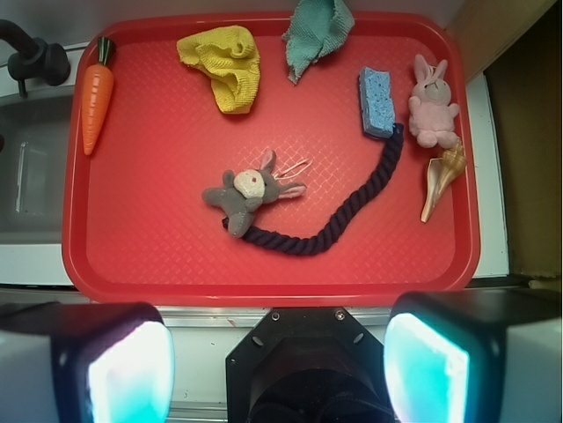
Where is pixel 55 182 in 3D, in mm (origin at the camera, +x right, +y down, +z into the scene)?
(-236, -37, 310)

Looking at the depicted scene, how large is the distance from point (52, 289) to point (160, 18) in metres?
0.317

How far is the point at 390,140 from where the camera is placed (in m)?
0.289

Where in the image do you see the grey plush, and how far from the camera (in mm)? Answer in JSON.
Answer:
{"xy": [244, 192], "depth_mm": 252}

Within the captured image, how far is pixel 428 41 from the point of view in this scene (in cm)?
30.7

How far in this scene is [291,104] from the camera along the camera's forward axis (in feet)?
0.985

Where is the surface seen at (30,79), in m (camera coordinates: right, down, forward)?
(-0.289, -0.166, 0.323)

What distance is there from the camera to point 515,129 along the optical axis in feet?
0.901

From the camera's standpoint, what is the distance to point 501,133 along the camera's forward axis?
292mm

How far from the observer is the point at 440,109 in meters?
0.276

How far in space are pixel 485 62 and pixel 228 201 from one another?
28.7 cm

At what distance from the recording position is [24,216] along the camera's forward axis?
0.308 m

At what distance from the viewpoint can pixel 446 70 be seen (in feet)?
0.981

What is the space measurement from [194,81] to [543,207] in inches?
14.33

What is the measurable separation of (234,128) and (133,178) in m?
0.116
